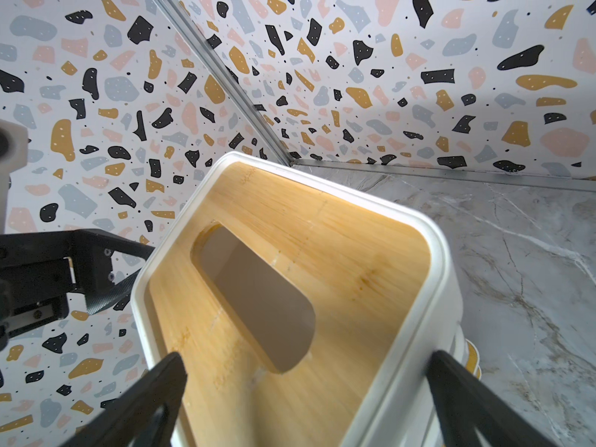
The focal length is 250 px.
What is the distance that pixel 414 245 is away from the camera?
91 millimetres

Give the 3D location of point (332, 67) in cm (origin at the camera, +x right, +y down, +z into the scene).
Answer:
(7.1, -29.7, 50.7)

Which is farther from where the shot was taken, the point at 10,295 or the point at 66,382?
the point at 66,382

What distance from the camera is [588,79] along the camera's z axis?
0.31 meters

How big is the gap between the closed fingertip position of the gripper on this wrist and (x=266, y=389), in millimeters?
20

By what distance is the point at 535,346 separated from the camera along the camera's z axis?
33.3 cm

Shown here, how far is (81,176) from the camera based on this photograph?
556 mm

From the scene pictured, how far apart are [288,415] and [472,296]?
42.9cm

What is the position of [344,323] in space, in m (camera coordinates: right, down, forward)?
(0.018, 0.035, 0.093)

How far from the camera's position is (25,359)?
548 mm

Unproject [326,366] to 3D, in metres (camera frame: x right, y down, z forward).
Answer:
(0.010, 0.048, 0.090)

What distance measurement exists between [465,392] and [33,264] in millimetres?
263

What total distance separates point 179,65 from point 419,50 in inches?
21.81

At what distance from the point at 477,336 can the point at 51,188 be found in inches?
32.44

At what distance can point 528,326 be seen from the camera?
347 mm

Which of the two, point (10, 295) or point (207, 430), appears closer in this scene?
point (207, 430)

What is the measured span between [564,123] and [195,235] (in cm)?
53.7

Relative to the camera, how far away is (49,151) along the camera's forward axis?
0.52 meters

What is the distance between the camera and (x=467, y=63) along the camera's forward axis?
1.225 ft

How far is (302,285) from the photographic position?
11.1 cm

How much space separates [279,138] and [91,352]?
73.8 centimetres

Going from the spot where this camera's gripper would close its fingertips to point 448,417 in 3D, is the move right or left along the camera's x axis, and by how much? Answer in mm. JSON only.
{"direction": "right", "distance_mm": 46}

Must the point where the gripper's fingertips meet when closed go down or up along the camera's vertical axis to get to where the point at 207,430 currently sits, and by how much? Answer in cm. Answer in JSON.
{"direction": "down", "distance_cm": 3.0}

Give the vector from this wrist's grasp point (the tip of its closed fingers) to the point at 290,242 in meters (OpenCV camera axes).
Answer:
(-0.008, -0.041, 0.030)

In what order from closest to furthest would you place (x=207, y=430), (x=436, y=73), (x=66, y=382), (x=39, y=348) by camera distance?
(x=207, y=430), (x=436, y=73), (x=39, y=348), (x=66, y=382)

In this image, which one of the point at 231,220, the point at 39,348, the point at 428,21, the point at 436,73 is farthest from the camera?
the point at 39,348
